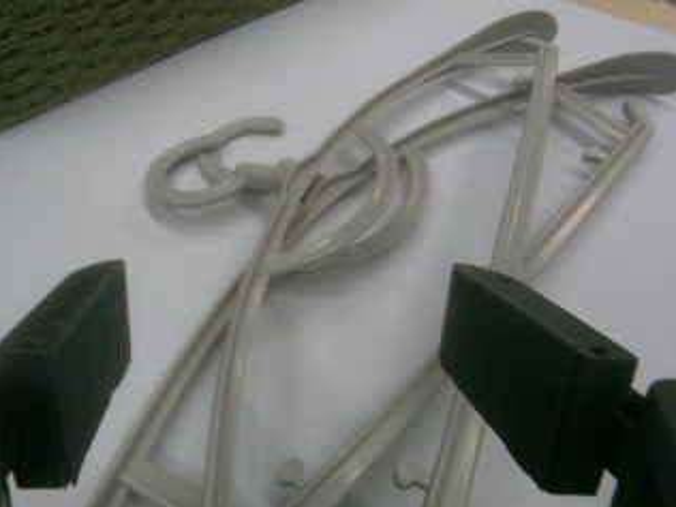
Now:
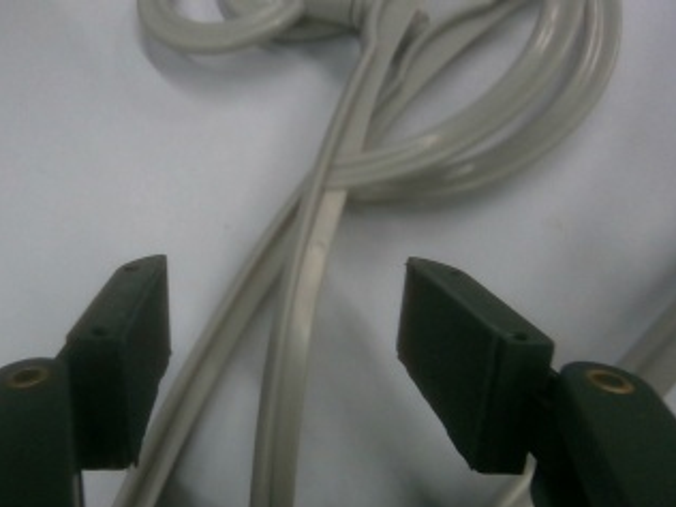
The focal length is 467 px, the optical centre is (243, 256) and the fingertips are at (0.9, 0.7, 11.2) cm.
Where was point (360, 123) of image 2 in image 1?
[278, 236]
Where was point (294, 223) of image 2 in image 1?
[235, 294]
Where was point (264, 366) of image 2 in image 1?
[213, 392]
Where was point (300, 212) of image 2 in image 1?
[240, 287]
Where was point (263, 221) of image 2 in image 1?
[215, 300]
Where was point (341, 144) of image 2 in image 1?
[265, 250]
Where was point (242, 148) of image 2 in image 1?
[206, 260]
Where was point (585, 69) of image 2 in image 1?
[409, 204]
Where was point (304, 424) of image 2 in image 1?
[240, 437]
